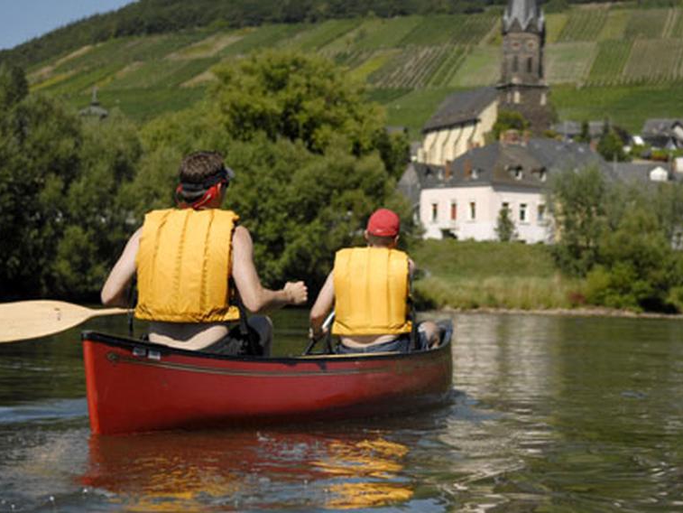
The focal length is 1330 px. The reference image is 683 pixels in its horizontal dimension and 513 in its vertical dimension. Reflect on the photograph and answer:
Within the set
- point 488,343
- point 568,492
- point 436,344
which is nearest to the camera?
point 568,492

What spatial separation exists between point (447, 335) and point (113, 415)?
18.5 ft

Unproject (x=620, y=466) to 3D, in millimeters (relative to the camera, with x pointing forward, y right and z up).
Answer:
(10260, 2156, -1622)

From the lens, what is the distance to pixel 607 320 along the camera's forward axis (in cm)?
4653

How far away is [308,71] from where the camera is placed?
203ft

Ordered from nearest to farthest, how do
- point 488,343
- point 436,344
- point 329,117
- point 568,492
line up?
1. point 568,492
2. point 436,344
3. point 488,343
4. point 329,117

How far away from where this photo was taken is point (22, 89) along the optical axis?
189ft

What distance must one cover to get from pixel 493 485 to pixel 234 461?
1.98 m

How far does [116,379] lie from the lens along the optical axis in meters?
10.2

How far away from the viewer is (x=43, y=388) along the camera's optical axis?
15.7 m

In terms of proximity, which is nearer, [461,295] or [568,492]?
[568,492]

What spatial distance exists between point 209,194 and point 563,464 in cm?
348

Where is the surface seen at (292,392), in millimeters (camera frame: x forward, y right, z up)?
(11541, -422, -1176)

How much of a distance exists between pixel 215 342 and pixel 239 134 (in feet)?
164

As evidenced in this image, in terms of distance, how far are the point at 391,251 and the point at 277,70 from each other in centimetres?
4968

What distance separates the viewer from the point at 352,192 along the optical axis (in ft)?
167

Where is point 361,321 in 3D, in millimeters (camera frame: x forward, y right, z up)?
(12920, 193, -635)

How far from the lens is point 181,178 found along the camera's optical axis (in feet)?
34.7

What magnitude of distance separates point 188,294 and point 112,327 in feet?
62.9

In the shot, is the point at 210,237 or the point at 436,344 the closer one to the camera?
the point at 210,237

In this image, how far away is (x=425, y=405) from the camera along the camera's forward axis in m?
14.0

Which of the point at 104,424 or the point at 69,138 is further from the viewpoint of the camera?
the point at 69,138

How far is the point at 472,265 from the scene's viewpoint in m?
71.2
